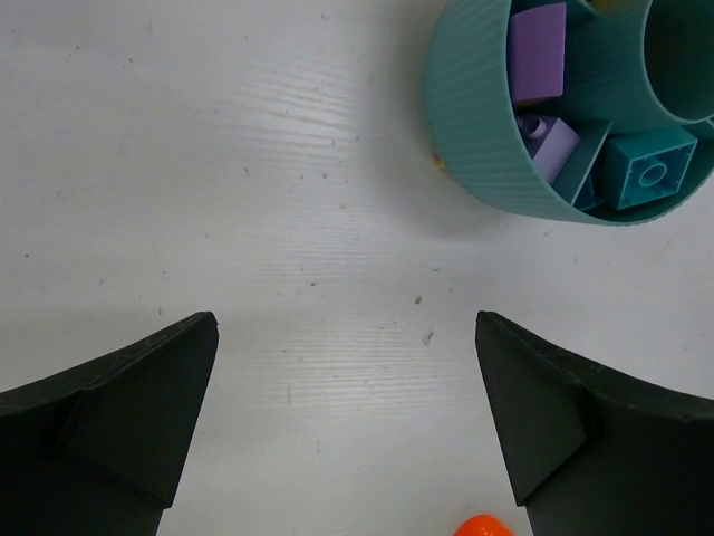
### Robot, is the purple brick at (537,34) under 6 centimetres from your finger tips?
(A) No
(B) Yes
A

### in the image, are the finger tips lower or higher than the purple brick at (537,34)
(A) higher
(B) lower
B

